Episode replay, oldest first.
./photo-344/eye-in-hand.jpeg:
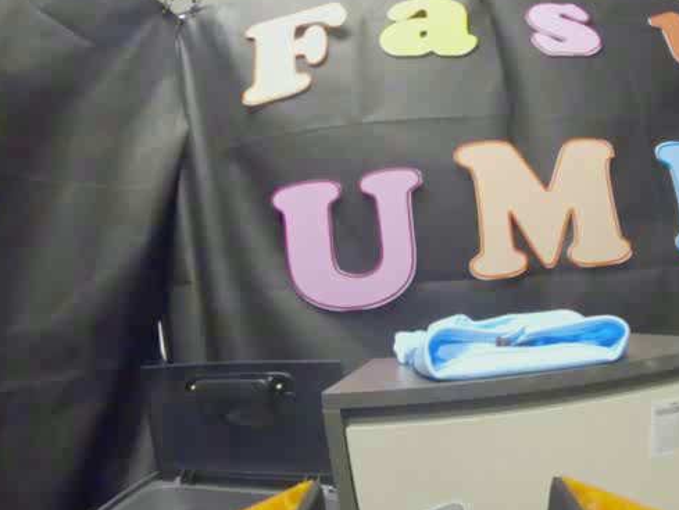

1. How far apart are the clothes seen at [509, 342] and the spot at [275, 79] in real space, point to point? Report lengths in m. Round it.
0.94
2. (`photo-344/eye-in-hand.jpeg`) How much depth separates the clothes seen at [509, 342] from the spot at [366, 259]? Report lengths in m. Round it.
0.55
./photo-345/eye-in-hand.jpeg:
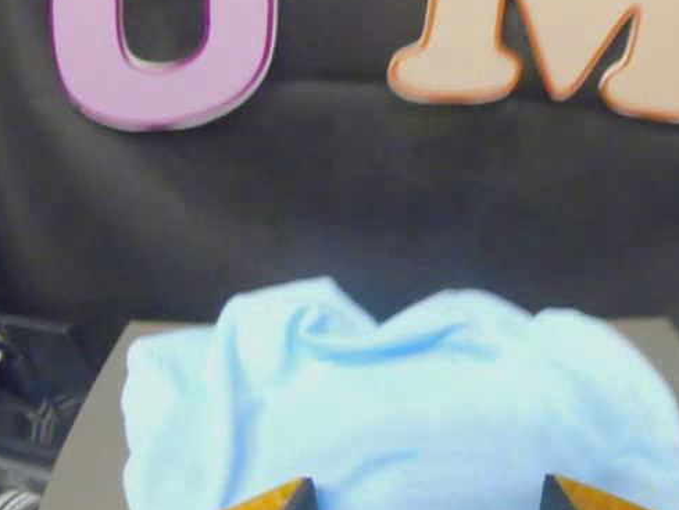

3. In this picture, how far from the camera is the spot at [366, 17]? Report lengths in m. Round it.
0.37
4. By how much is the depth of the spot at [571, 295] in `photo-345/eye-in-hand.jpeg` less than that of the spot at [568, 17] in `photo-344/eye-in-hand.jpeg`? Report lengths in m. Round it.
0.39
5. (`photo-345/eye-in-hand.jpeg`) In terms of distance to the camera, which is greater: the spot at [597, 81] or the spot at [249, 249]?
spot at [249, 249]
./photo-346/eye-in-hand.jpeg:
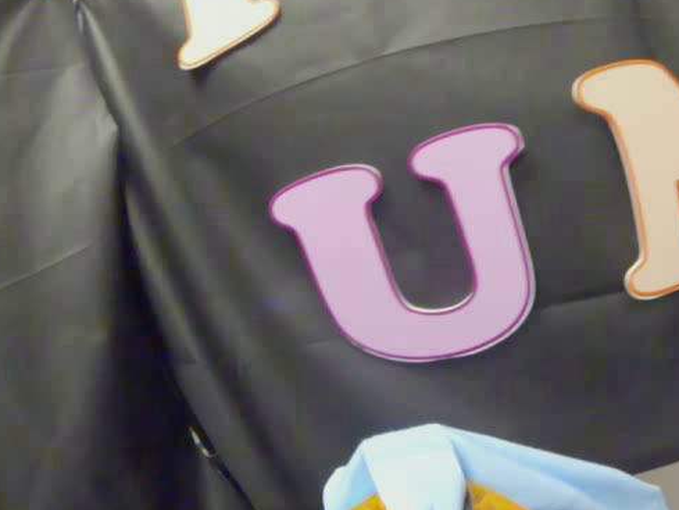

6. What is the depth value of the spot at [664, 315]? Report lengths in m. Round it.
0.43
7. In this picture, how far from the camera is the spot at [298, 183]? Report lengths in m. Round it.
0.55
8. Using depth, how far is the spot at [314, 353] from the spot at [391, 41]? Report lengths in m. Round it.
0.46
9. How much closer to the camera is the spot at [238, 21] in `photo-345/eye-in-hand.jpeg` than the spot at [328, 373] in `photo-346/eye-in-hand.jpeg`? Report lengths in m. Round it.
0.22
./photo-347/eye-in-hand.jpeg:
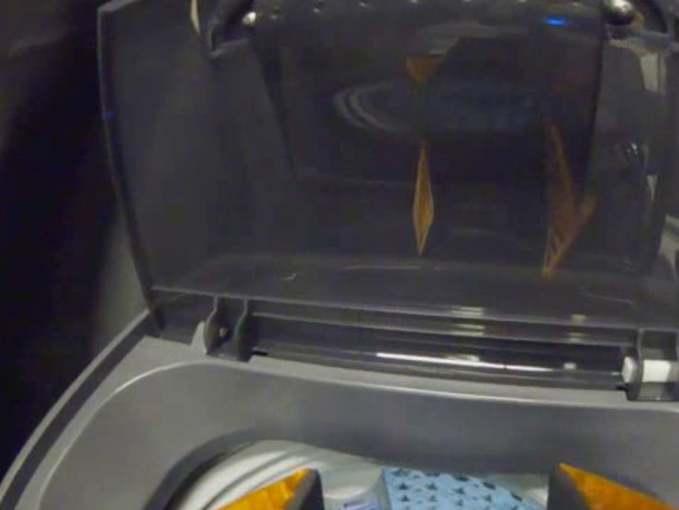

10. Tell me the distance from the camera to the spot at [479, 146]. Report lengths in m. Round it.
0.17
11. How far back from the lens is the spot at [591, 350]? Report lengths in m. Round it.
0.19
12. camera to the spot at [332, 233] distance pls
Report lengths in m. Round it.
0.21
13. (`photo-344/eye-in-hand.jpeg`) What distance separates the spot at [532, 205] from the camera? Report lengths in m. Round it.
0.85
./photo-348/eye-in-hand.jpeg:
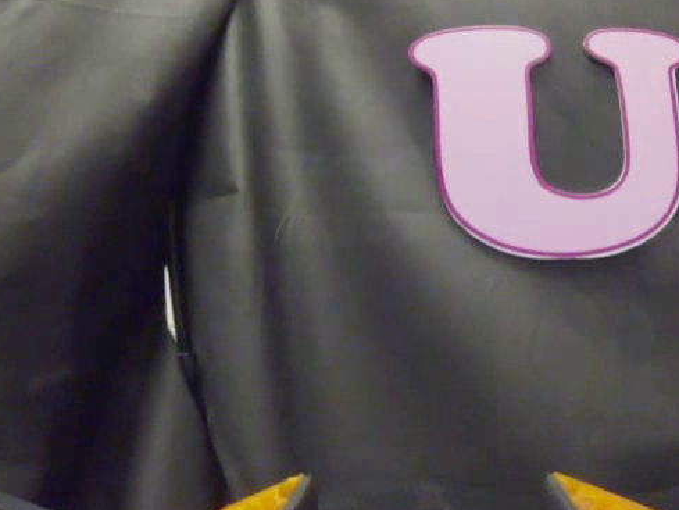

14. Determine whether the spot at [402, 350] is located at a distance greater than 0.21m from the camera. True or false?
true
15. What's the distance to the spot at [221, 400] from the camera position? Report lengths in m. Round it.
0.46
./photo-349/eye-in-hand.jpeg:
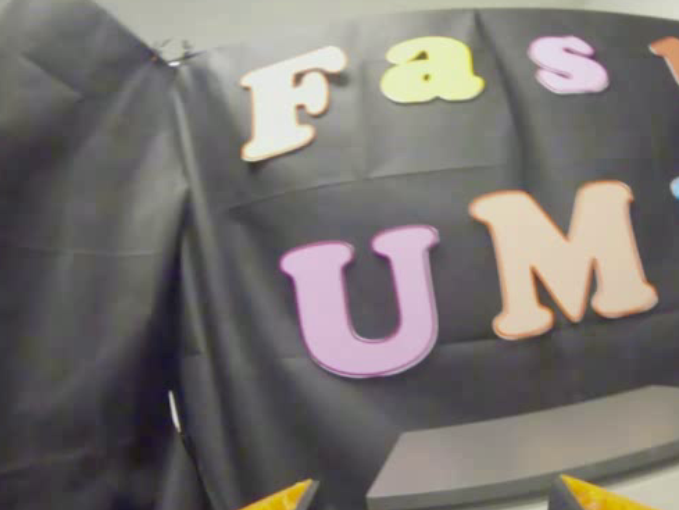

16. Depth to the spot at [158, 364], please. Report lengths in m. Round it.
0.83
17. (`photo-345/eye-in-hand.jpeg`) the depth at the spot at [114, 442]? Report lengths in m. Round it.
0.21
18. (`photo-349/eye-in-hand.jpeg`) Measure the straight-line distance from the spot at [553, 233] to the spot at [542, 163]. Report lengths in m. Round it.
0.18
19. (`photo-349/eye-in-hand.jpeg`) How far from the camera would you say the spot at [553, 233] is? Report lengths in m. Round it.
0.77
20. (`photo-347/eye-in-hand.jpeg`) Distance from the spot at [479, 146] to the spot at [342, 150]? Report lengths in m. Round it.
0.06
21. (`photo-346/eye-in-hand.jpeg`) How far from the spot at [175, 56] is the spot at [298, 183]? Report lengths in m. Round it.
0.32
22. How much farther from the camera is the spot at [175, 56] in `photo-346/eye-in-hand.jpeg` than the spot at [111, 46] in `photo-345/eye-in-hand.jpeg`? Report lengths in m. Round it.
0.18
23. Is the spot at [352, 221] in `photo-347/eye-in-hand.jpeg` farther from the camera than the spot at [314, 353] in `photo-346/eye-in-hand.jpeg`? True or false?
false
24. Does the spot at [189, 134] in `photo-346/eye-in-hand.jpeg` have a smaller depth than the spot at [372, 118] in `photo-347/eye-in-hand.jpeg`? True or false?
false
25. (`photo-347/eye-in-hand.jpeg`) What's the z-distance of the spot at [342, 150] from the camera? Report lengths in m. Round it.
0.19
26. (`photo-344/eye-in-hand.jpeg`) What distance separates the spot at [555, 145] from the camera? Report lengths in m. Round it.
0.87
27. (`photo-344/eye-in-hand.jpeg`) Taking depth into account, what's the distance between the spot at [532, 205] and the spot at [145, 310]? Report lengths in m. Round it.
0.83
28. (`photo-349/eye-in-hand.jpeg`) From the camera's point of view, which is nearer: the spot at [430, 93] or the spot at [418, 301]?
spot at [418, 301]
